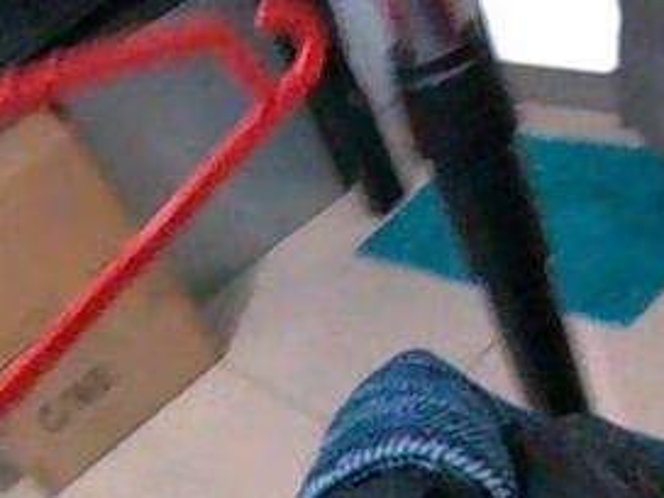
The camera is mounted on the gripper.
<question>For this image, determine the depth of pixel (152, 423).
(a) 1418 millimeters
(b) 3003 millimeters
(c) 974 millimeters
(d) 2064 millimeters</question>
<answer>a</answer>
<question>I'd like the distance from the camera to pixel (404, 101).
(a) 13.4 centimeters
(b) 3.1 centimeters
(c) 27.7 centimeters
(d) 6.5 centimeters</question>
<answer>c</answer>
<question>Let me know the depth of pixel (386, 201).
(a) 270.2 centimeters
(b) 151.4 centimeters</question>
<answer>b</answer>
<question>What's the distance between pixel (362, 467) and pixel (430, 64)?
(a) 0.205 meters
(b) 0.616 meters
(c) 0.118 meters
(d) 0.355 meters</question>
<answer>a</answer>
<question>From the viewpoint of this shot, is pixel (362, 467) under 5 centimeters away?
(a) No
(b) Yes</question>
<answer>a</answer>
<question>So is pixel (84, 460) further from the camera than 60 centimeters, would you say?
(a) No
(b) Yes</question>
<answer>b</answer>
